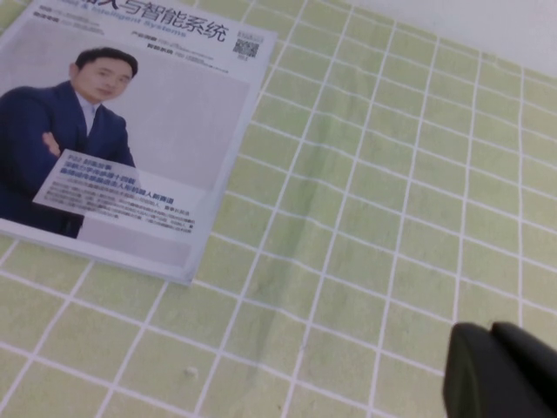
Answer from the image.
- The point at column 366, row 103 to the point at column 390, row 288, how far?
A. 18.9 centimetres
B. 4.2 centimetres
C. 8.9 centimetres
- A. 18.9 centimetres
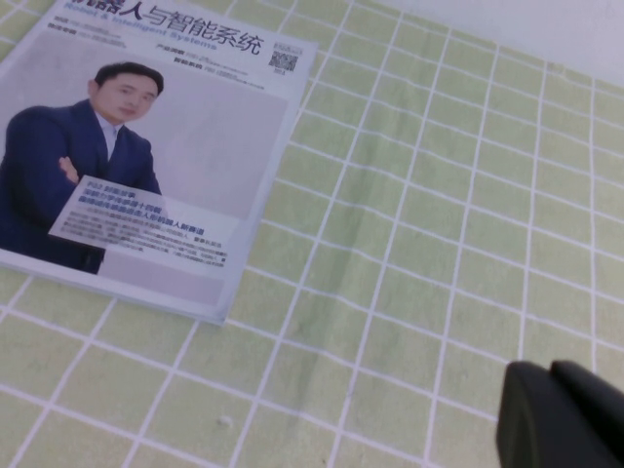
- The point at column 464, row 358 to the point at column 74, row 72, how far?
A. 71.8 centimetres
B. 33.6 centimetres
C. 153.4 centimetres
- B. 33.6 centimetres
